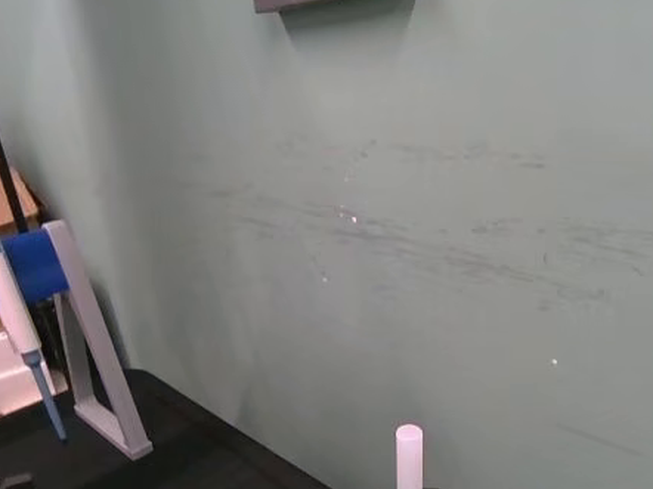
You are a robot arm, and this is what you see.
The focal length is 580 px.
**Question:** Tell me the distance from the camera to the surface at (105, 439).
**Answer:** 72.9cm from the camera.

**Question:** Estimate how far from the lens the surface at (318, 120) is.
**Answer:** 86.6cm from the camera.

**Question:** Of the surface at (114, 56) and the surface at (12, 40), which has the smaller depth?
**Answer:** the surface at (114, 56)

